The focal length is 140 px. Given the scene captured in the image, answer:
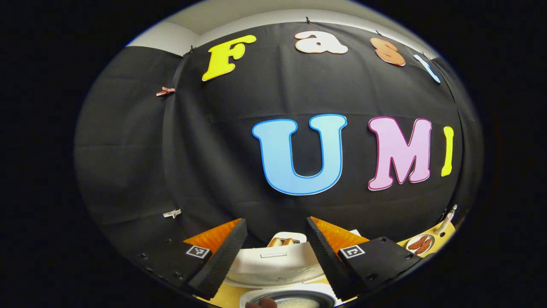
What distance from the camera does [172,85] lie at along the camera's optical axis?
0.516 m

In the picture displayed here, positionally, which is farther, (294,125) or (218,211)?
(218,211)

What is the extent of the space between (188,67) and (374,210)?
121.6 cm

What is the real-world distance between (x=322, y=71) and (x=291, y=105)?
0.701ft

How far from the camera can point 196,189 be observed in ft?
1.757

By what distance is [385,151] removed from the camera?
1.222 feet

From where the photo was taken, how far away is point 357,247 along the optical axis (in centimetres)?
6.0

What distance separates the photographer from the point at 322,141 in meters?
0.429

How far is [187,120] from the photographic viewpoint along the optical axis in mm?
520

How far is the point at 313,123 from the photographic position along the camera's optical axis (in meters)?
0.429

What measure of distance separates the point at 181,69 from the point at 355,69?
921 millimetres

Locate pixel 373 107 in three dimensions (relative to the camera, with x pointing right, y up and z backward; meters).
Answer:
(0.363, 0.210, -0.375)

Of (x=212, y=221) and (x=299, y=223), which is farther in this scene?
(x=212, y=221)

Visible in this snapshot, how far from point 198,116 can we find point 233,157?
0.273 m

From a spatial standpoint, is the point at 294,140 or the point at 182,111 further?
the point at 182,111

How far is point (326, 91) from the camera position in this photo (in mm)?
411

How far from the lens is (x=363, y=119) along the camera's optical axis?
0.390 meters

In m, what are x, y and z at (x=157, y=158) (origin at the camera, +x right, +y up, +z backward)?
(-0.570, -0.008, -0.487)

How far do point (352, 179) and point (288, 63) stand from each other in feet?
1.800

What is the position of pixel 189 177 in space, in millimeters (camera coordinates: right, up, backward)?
(-392, -103, -538)

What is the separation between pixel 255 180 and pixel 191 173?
311 mm
